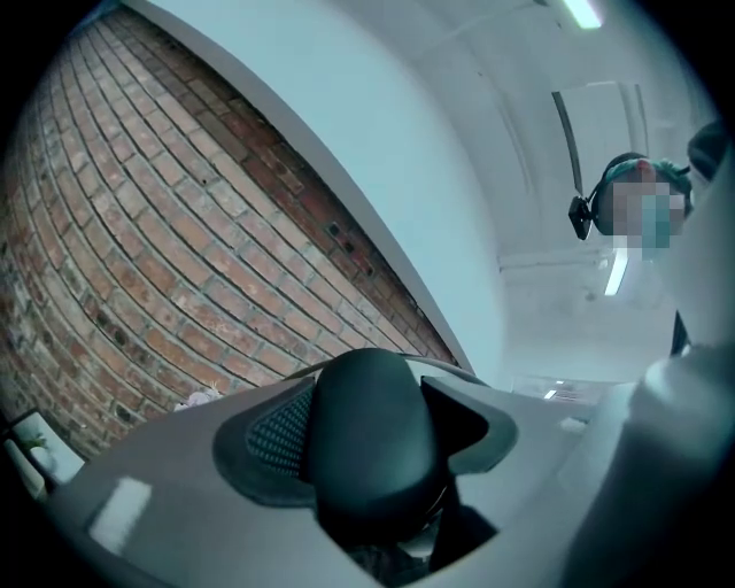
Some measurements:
What depth does the camera see the rounded black knob at column 368, row 442 at?
5.8 cm.

